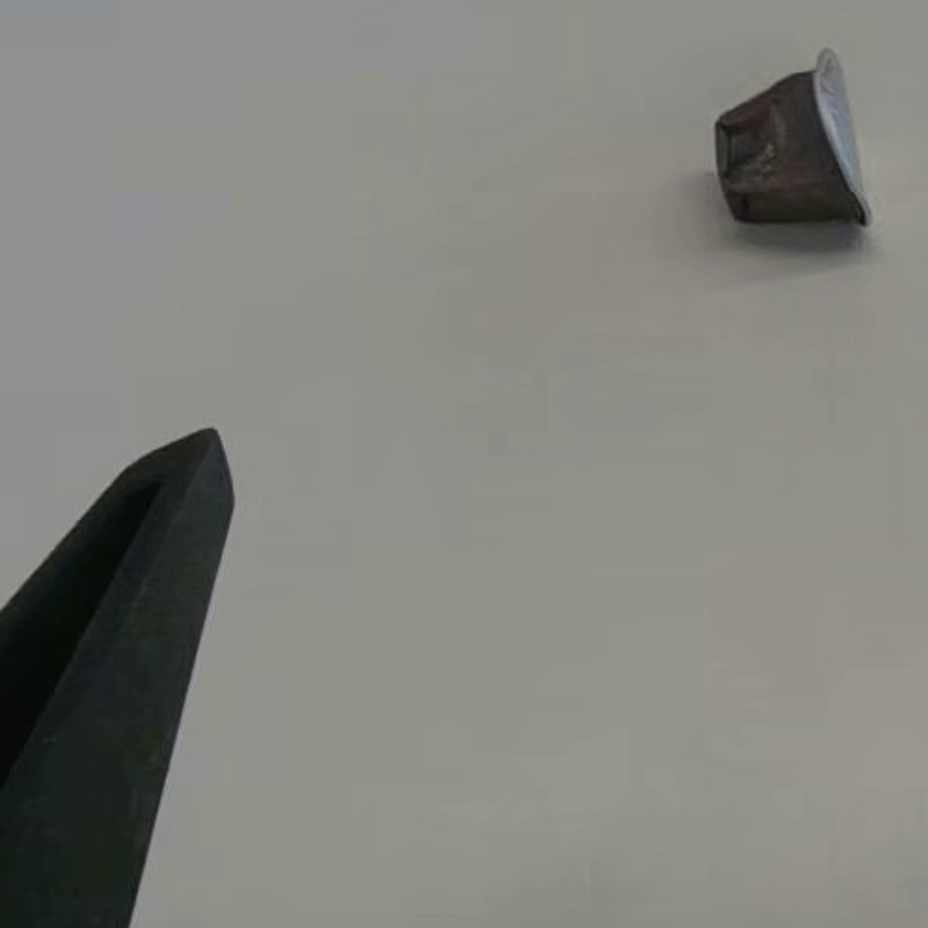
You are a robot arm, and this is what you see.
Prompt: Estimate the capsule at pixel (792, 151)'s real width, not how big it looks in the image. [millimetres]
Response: 28

